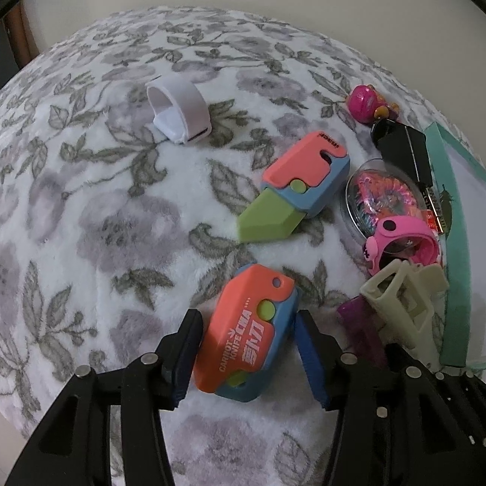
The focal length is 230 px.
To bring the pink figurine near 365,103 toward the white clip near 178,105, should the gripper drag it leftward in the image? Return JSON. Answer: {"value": "yes"}
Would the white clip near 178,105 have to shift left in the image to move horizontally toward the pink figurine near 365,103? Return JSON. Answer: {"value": "no"}
